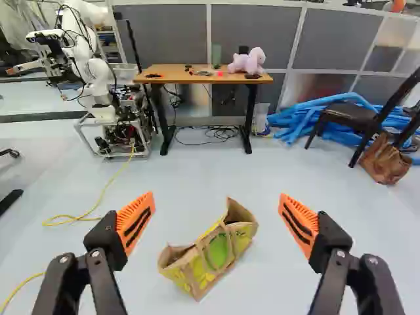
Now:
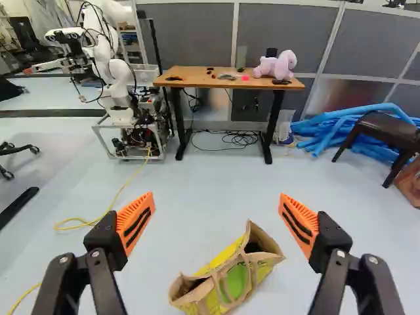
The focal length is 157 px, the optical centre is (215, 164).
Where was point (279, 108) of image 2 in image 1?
[253, 101]
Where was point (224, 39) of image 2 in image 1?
[199, 38]
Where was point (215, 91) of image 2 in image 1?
[194, 87]
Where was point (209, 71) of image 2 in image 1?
[186, 69]
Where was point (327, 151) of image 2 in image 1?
[300, 139]
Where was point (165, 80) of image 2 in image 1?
[145, 77]
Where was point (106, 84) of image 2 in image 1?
[86, 83]
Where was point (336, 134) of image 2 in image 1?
[307, 124]
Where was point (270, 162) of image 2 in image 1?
[250, 152]
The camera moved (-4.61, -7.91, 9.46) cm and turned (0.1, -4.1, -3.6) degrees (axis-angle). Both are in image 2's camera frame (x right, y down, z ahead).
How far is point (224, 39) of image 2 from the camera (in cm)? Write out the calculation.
Match in image 1: (199, 38)
Lens distortion: small
With the camera's turn undone = (199, 38) rotated by (-0.1, 4.1, 3.6) degrees = (218, 38)
Parallax in x = 218 - 224 = -6 px, too small to triangulate
Depth ≈ 136.8 cm
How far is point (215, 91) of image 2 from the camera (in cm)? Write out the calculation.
Match in image 1: (194, 87)
Lens distortion: small
With the camera's turn undone = (194, 87) rotated by (-0.1, 4.1, 3.6) degrees = (210, 87)
Parallax in x = 210 - 215 = -5 px, too small to triangulate
Depth ≈ 162.2 cm
